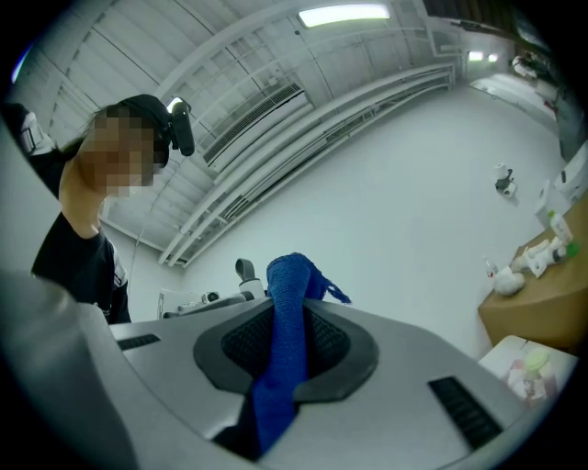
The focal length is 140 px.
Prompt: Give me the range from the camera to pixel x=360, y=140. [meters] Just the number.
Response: 1.395

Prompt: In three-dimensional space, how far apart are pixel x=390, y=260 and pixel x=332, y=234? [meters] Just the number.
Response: 0.466

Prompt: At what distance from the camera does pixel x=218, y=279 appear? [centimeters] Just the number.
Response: 158.3

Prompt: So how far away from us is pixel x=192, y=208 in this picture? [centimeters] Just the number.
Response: 183.6

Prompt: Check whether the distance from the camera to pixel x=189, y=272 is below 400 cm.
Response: yes

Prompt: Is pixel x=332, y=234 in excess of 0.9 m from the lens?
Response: yes

